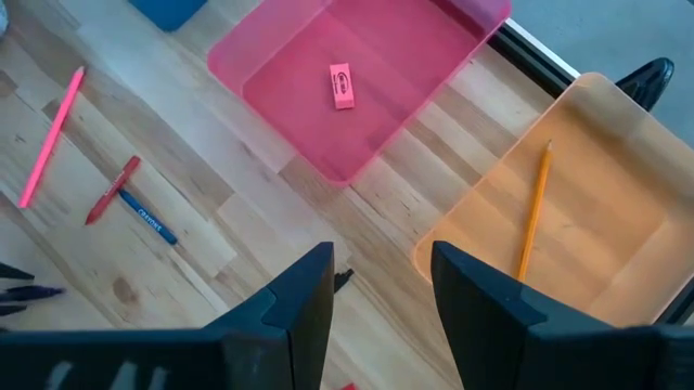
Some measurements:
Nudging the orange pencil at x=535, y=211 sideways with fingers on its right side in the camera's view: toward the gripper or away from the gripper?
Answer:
toward the gripper
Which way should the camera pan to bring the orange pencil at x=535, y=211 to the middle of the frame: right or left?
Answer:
right
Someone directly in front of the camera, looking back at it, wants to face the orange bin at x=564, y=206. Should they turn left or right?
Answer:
left
